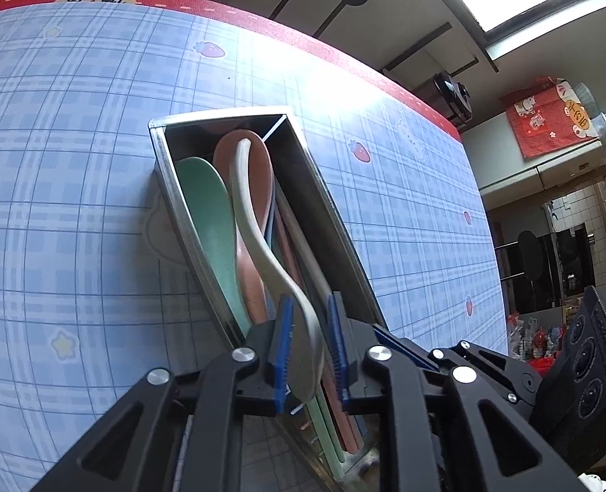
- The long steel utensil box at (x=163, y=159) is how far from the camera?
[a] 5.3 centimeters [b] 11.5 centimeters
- [b]
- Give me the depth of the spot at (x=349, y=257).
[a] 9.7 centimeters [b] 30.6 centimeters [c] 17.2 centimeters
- [c]
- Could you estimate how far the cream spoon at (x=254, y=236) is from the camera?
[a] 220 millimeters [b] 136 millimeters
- [b]
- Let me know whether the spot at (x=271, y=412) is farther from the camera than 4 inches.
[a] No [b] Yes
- [a]
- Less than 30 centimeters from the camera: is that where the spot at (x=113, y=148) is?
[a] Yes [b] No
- [a]
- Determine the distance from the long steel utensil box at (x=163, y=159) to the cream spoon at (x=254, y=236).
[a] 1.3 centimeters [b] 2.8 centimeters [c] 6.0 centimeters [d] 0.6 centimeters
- [c]
